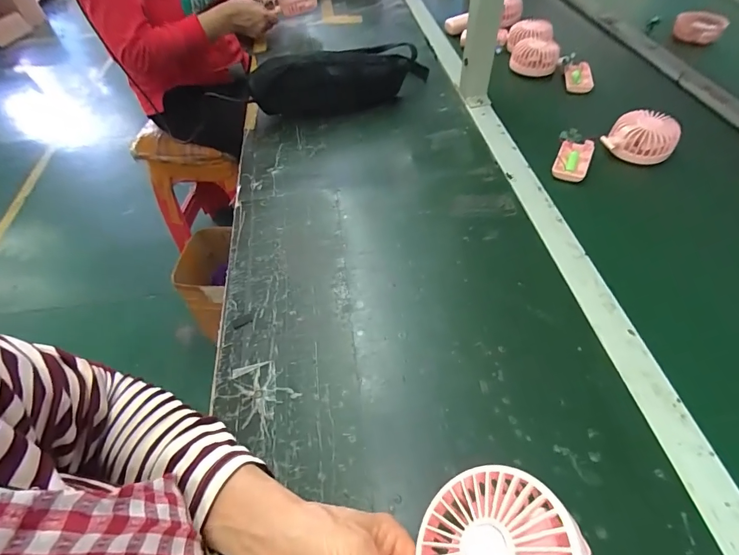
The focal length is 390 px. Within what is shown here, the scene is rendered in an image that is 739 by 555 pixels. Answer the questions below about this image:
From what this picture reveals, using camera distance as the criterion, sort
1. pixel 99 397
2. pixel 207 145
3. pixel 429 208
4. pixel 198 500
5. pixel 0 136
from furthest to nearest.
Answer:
pixel 0 136, pixel 207 145, pixel 429 208, pixel 99 397, pixel 198 500

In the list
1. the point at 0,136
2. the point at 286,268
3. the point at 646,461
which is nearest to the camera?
the point at 646,461

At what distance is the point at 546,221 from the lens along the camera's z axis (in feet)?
1.696

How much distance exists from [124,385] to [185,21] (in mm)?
778

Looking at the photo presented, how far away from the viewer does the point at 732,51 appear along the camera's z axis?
3.368 ft

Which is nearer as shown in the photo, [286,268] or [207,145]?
[286,268]

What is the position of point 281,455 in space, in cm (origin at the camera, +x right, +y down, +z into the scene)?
(-8.0, 16.2, 35.3)

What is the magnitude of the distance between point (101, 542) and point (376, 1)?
121.6 centimetres

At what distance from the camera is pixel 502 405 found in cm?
36.9

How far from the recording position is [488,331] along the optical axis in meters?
0.417

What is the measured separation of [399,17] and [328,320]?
88.9 centimetres

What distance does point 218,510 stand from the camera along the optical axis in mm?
260

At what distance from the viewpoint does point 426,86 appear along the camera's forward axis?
74.6cm

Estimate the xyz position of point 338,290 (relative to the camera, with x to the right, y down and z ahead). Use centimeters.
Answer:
(-3.7, 1.6, 46.1)

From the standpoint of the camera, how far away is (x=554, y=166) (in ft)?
1.908

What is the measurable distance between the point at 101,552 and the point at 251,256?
354mm

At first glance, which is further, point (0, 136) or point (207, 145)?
point (0, 136)

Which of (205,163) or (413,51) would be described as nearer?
(413,51)

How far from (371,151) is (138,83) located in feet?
1.966

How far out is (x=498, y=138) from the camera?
0.640m

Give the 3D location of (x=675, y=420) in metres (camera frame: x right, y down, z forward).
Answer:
(0.277, 0.129, 0.348)

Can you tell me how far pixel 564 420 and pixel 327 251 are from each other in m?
0.323

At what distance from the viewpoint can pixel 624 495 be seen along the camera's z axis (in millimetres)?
316
